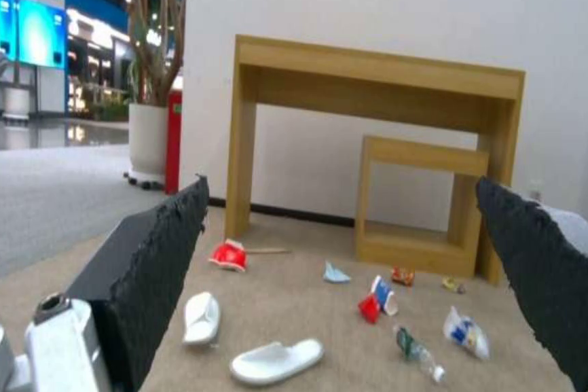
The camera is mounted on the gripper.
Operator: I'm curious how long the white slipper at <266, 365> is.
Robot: 23.7 centimeters
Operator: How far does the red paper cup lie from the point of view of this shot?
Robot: 111.0 centimeters
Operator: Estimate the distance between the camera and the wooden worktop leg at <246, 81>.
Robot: 162.7 centimeters
